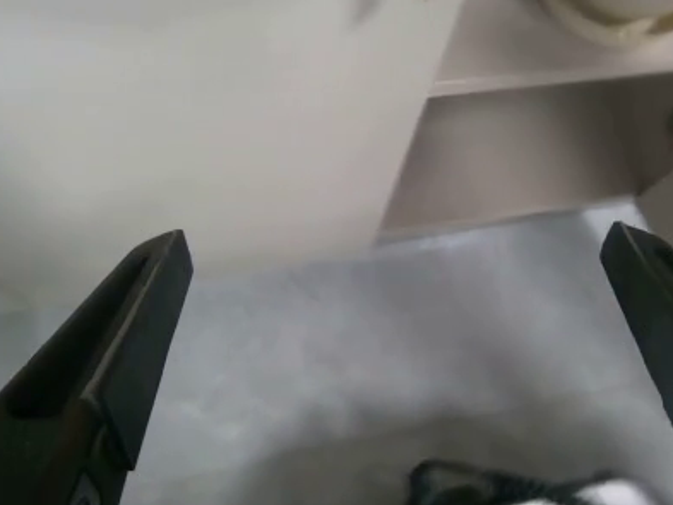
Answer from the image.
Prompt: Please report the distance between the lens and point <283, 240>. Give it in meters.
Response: Point <283, 240> sits about 0.586 m away.

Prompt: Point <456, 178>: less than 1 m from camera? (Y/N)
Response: Y

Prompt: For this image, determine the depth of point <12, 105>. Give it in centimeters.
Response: Depth: 30.6 cm.

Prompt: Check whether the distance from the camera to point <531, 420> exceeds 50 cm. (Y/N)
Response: Y

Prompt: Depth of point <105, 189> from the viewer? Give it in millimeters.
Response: Roughly 413 mm from the viewpoint.

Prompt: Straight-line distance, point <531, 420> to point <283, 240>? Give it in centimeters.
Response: My estimate is 42.7 cm.

